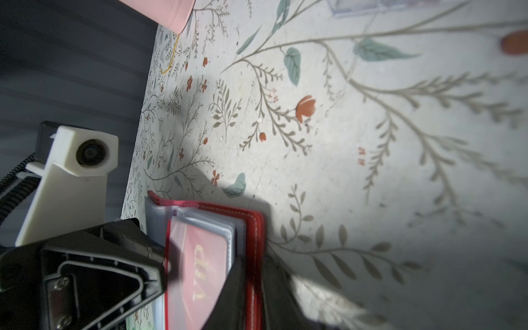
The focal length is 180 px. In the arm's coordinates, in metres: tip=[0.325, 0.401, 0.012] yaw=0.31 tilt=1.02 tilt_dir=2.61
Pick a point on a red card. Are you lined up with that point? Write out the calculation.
Red card: pixel (197, 266)
Spot straight below the gripper: (257, 267)
Offset right in the picture ≈ -0.027 m
Offset up in the picture ≈ -0.002 m
Picture right, in the arm's axes = (cos(yaw), sin(yaw)) = (cos(0.31), sin(0.31)) = (0.952, 0.305)
Picture up, in the arm's axes = (-sin(yaw), cos(yaw)) = (-0.305, 0.952)
Move = offset right × picture right + offset up × picture up = -0.027 × (0.952, 0.305) + (-0.002) × (-0.305, 0.952) = (-0.025, -0.010) m
Target = tip + move = (0.325, 0.401) + (-0.025, -0.010) = (0.300, 0.391) m
Distance to move = √((-0.025)² + (-0.010)²) = 0.027 m
Lined up (within 0.02 m)? 0.027 ≥ 0.02, so no
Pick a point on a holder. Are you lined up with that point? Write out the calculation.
Holder: pixel (255, 228)
Spot straight below the gripper: (257, 267)
Offset right in the picture ≈ 0.004 m
Offset up in the picture ≈ 0.019 m
Picture right, in the arm's axes = (cos(yaw), sin(yaw)) = (cos(0.31), sin(0.31)) = (0.952, 0.305)
Picture up, in the arm's axes = (-sin(yaw), cos(yaw)) = (-0.305, 0.952)
Move = offset right × picture right + offset up × picture up = 0.004 × (0.952, 0.305) + 0.019 × (-0.305, 0.952) = (-0.002, 0.019) m
Target = tip + move = (0.325, 0.401) + (-0.002, 0.019) = (0.323, 0.420) m
Distance to move = √((-0.002)² + 0.019²) = 0.019 m
Lined up (within 0.02 m)? 0.019 < 0.02, so yes
